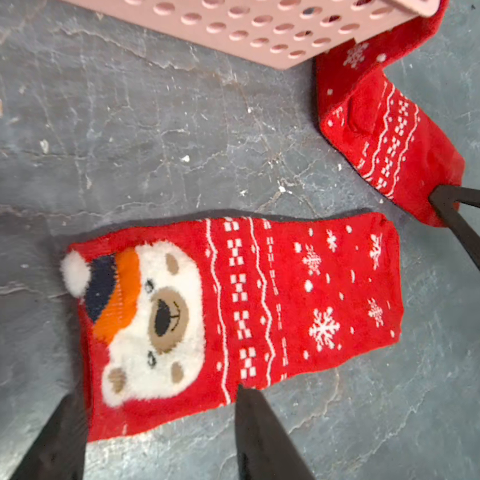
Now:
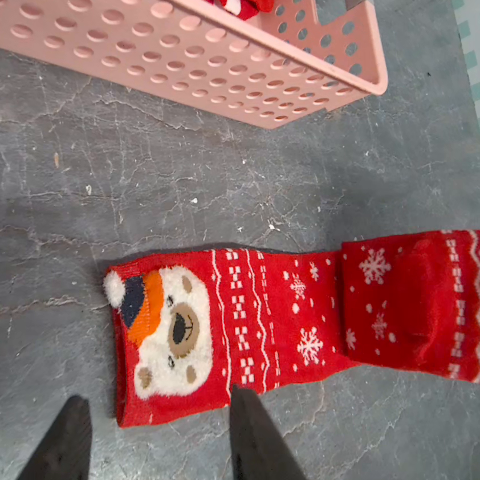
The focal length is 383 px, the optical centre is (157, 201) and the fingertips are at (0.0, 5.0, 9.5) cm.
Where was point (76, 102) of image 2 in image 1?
[26, 31]
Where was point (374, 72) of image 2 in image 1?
out of view
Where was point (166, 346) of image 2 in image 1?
[145, 340]
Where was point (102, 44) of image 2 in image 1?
out of view
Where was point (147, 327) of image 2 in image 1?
[119, 319]
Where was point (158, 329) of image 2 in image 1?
[134, 321]
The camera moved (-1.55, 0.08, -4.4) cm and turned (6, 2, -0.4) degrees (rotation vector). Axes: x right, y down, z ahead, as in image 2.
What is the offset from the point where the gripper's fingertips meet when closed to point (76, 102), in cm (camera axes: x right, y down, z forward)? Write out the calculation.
In image 1: (26, 31)
Lens distortion: small
Corrected for the turn = (26, 31) rotated by (-6, -2, 0.4) degrees = (17, 74)
Parallax in x = 17 - 76 = -59 px
Pixels from centre = 17 - 157 = -140 px
Depth = (focal length · move right - pixels from centre · move ahead) / parallax = (383 · (-1.55) - (-140) · (-4.4)) / (-59) = (-593.65 - 616) / (-59) = -1209.65 / (-59) = 20.5 cm
Right of the camera ≈ -4.4 cm
Down from the camera ≈ -5.0 cm
Offset = (right, down, depth) - fingertips = (-4.4, -5.0, 20.5) - (0.0, 5.0, 9.5) = (-4.4, -10.0, 11.0) cm
Is that point where the fingertips would close? no
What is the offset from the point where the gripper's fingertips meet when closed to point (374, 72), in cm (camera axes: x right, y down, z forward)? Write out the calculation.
In image 1: out of view, so can't triangulate
Estimated depth ≈ 23.8 cm
Right of the camera ≈ 13.5 cm
Down from the camera ≈ -7.5 cm
Offset = (right, down, depth) - fingertips = (13.5, -7.5, 23.8) - (0.0, 5.0, 9.5) = (13.5, -12.5, 14.3) cm
Is that point where the fingertips would close? no
